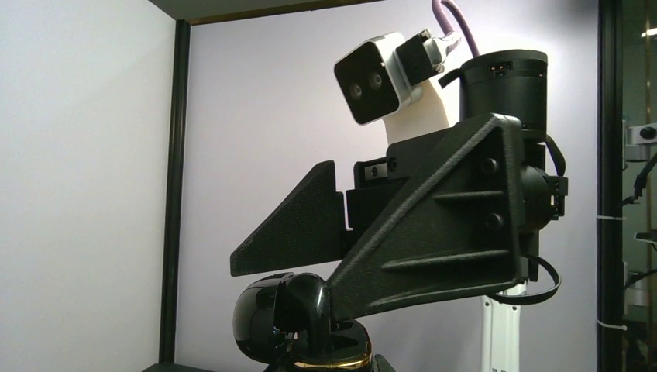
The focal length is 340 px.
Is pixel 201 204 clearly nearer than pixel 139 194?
No

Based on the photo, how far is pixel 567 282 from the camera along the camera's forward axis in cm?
67.6

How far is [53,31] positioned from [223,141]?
40.1 centimetres

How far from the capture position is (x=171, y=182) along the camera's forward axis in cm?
91.1

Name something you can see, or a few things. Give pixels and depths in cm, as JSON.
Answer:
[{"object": "glossy black case", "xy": [271, 318], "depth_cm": 8.6}]

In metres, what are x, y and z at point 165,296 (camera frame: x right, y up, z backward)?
(-0.443, -0.287, -0.893)

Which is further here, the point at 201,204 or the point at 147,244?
the point at 201,204

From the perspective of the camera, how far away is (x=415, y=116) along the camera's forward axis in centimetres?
19.1

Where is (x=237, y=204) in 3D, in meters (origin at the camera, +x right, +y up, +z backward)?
(-0.246, -0.043, -0.884)

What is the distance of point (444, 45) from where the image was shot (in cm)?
18.2

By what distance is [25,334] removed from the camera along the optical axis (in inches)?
23.12

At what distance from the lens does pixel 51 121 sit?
2.023 feet

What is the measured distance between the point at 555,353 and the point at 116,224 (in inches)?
38.49

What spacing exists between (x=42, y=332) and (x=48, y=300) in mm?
58

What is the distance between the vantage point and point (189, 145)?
3.068ft

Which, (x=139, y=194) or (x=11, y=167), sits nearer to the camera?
(x=11, y=167)

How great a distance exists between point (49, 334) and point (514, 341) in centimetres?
79.2

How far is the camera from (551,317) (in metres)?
0.68
